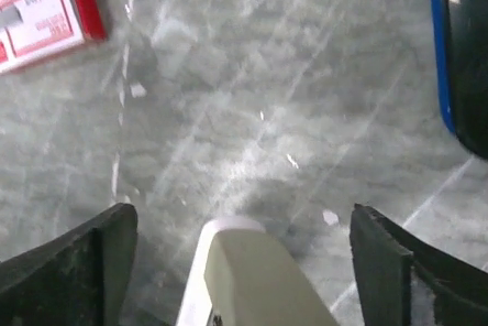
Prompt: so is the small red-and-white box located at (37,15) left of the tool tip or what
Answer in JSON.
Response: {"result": true}

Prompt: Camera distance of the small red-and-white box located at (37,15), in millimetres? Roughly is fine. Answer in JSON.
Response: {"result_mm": 230}

